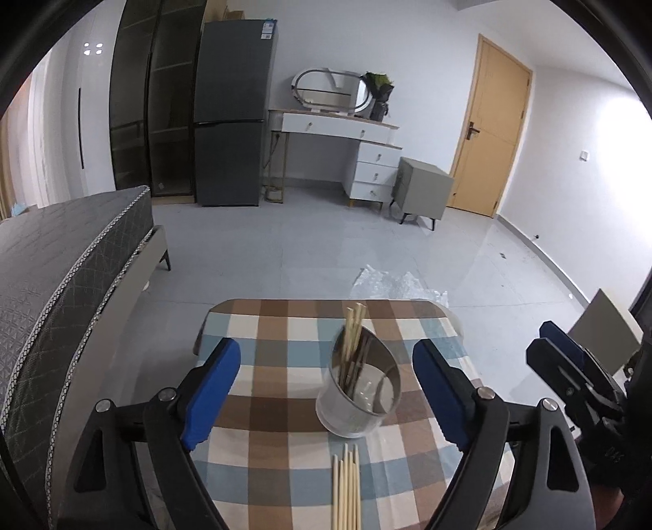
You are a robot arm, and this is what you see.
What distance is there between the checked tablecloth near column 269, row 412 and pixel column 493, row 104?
~3.17 m
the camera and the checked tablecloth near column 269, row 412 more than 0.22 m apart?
yes
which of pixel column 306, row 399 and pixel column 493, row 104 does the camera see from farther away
Pixel column 493, row 104 is further.
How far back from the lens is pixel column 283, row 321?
Around 0.53 m.
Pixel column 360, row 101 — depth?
Looks like 1.73 m.
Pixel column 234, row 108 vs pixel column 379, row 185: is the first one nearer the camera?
yes
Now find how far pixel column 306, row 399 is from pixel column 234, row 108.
roughly 1.66 m
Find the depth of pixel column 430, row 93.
I'd estimate 1.72 m.
